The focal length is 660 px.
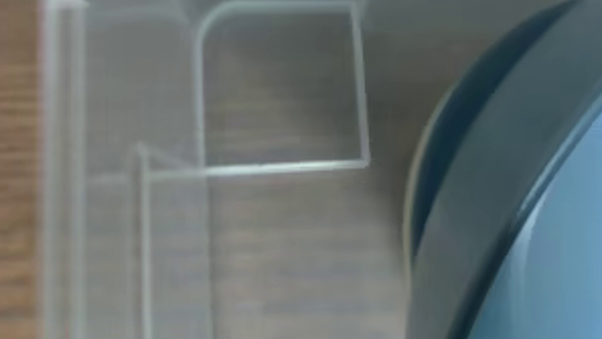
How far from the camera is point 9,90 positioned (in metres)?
0.28

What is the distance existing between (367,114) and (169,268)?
102 mm

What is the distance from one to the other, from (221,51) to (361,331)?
0.428 feet

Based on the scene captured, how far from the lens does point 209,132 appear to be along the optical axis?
11.03 inches

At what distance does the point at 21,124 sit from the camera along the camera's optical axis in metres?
0.28

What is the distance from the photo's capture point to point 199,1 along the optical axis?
290 millimetres

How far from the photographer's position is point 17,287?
26.8 centimetres

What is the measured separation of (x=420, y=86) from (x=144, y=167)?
0.12 metres

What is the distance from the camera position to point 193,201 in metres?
0.28

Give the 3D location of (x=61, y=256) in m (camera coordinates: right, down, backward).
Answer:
(-0.090, 0.034, -0.271)

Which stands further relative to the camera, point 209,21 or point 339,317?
point 209,21

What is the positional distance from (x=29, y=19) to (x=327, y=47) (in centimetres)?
12.1

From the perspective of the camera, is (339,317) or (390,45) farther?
(390,45)

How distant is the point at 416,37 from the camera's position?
288 millimetres

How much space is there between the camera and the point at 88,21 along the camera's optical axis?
287mm

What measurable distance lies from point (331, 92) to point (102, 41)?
0.315 ft

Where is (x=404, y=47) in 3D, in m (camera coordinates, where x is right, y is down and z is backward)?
(0.046, -0.054, -0.288)

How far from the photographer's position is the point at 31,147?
10.92 inches

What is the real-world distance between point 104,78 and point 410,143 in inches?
5.08

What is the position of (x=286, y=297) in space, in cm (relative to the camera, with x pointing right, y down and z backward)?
(-0.4, 5.1, -26.9)
